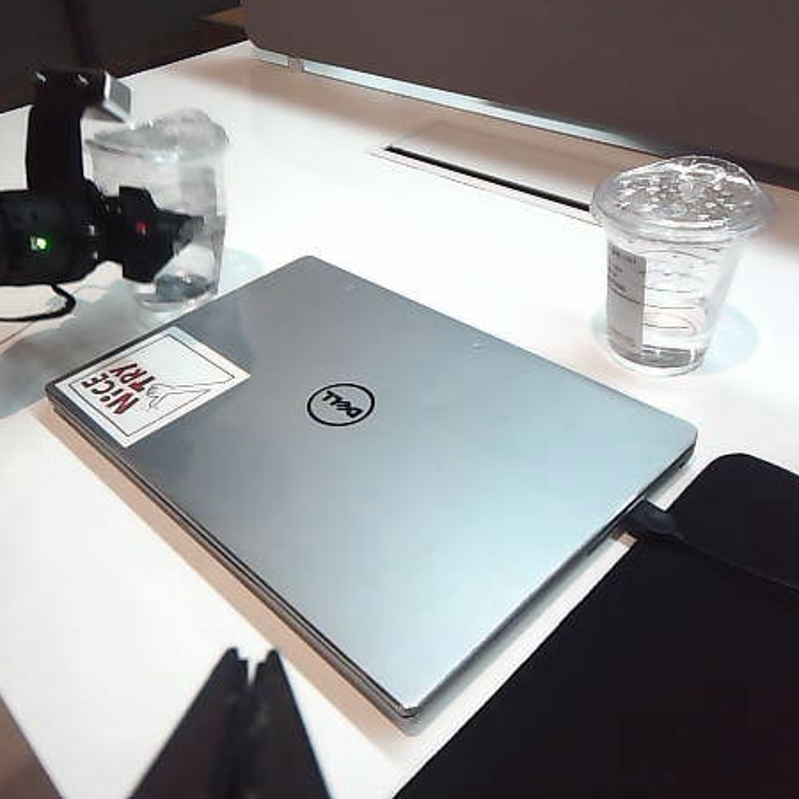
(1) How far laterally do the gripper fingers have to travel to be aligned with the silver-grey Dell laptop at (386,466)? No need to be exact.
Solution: Right: 3 centimeters.
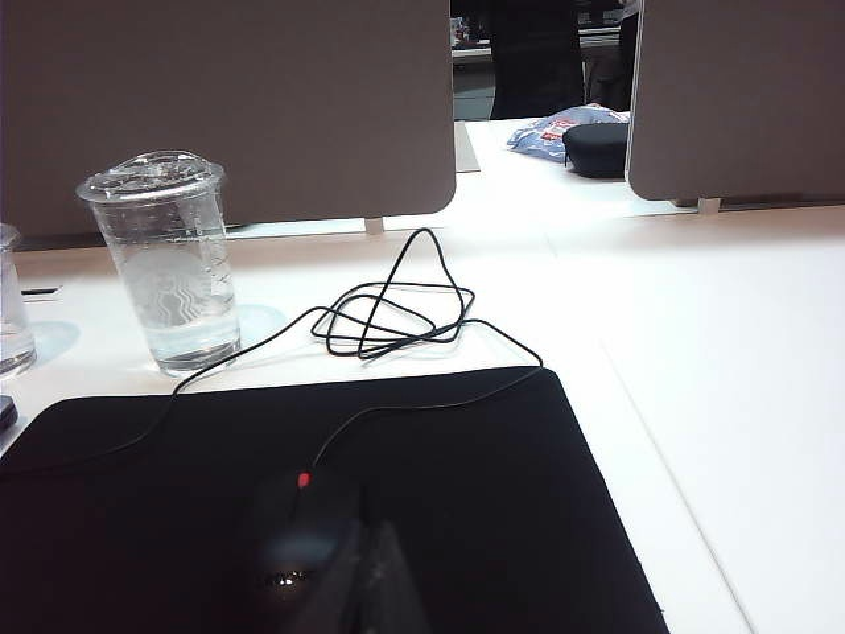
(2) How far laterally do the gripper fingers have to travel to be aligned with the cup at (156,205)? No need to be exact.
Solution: Left: 18 centimeters.
